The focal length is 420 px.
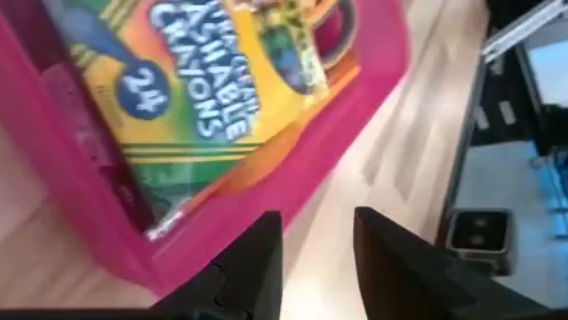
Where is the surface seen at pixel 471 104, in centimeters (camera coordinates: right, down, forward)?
(21.4, -6.4, 47.4)

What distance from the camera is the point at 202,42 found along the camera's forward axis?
15.7 cm

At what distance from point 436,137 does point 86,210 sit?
1.068 feet

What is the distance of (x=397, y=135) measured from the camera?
0.32 meters

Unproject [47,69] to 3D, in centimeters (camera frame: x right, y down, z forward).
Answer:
(-7.2, -2.7, 12.4)

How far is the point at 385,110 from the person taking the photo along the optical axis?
0.31 meters

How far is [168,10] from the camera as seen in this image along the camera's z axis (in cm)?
14.7

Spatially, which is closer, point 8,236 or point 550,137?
point 8,236

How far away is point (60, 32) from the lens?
12.2 cm

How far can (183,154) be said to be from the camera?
14.9 cm

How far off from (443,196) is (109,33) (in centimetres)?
32.1

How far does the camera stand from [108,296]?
0.448ft

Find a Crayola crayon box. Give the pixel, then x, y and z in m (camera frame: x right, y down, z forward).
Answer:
(187,74), at (-0.035, -0.031, 0.151)

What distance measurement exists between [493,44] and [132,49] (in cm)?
54.0

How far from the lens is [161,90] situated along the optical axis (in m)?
0.14

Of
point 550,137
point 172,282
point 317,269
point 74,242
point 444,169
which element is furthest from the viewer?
point 550,137

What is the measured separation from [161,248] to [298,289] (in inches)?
3.34
